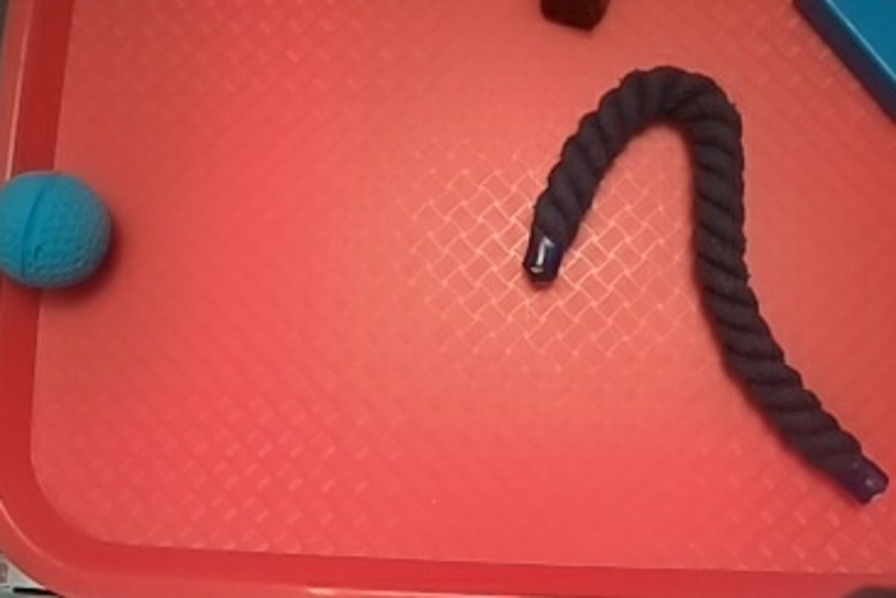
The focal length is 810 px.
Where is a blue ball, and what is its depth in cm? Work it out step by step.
Location: (47, 231)
Edges: (48, 172), (48, 287)
Apparent size = 287 − 172 = 115 px
Physical size ≈ 3.9 cm
Distance = focal length × physical size / apparent size = 810 × 3.9 / 115 = 27.5 cm
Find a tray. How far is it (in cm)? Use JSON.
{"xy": [348, 486], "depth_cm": 28.6}
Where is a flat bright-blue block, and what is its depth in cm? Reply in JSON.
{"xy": [882, 28], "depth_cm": 28.1}
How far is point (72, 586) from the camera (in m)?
0.274
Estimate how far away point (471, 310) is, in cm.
29.0
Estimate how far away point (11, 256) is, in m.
0.270
